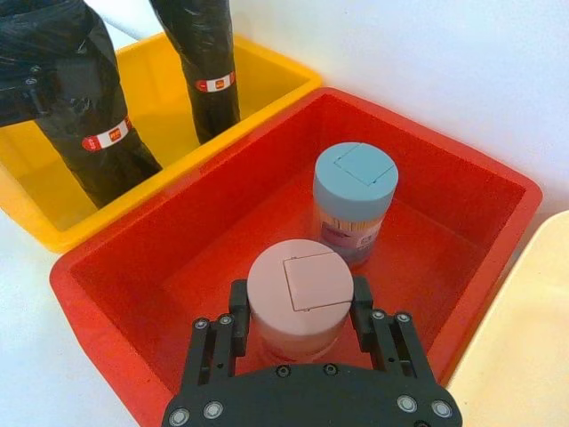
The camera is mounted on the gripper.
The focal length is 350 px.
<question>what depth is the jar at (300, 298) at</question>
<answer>~0.144 m</answer>
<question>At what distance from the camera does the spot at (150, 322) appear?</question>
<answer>~0.231 m</answer>
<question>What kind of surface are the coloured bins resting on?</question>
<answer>The bins are resting on a plain white surface.</answer>
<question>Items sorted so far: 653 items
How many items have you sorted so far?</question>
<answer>I have sorted 653 items so far.</answer>
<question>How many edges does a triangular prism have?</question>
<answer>A triangular prism has nine edges.</answer>
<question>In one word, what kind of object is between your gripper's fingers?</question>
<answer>Container</answer>
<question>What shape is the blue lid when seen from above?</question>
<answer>Round, like a circle</answer>
